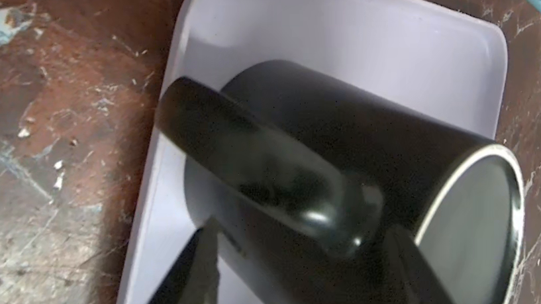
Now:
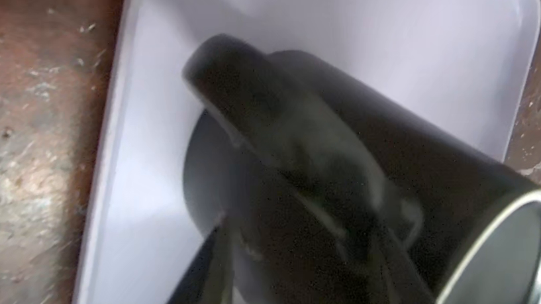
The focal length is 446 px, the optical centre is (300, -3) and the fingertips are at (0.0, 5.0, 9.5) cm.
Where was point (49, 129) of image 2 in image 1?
[106, 140]
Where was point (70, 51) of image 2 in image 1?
[127, 72]
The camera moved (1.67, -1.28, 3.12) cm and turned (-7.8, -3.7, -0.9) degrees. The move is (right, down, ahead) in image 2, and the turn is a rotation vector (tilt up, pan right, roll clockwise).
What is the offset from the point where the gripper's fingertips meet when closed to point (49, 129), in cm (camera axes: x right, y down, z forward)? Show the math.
Match in image 1: (106, 140)
Lens distortion: small
Without the rotation = (106, 140) rotated by (7.8, 3.7, 0.9) degrees = (143, 70)
Shift in x = 143 - 49 = 94 px
Pixels from centre = 143 - 300 = -157 px
Depth = (focal length × move right - pixels from centre × move ahead) / shift = (446 × 1.67 - (-157) × 3.12) / 94 = (744.82 - (-489.84)) / 94 = 1234.66 / 94 = 13.1 cm
Right of the camera ≈ -7.3 cm
Down from the camera ≈ 3.7 cm
Offset = (right, down, depth) - fingertips = (-7.3, 3.7, 13.1) - (0.0, 5.0, 9.5) = (-7.3, -1.3, 3.6) cm
Would closing now pinch that exact spot? no
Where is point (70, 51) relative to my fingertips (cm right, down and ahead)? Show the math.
Match in image 1: (127, 72)
Lens distortion: small
Without the rotation = (127, 72) rotated by (7.8, 3.7, 0.9) degrees = (161, 7)
Shift in x = 161 - 70 = 91 px
Pixels from centre = 161 - 300 = -139 px
Depth = (focal length × move right - pixels from centre × move ahead) / shift = (446 × 1.67 - (-139) × 3.12) / 91 = (744.82 - (-433.68)) / 91 = 1178.5 / 91 = 13.0 cm
Right of the camera = (x - centre x) × depth / focal length = (70 - 300) × 13.0 / 446 = -6.7 cm
Down from the camera = (y - centre y) × depth / focal length = (51 - (-3)) × 13.0 / 446 = 1.6 cm
Offset = (right, down, depth) - fingertips = (-6.7, 1.6, 13.0) - (0.0, 5.0, 9.5) = (-6.7, -3.4, 3.5) cm
Would closing now pinch that exact spot? no
